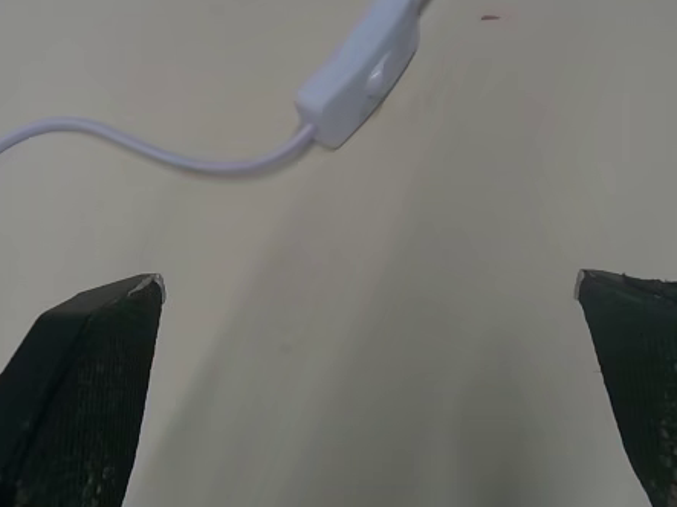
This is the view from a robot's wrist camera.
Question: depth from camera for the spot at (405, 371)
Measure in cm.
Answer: 17.4 cm

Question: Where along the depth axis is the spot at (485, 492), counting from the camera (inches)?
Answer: 6.1 in

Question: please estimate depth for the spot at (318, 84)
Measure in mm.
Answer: 196 mm

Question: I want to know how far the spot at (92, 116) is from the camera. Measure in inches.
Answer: 9.3 in

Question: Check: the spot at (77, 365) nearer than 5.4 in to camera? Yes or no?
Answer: Yes

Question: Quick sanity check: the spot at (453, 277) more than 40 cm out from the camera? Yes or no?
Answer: No

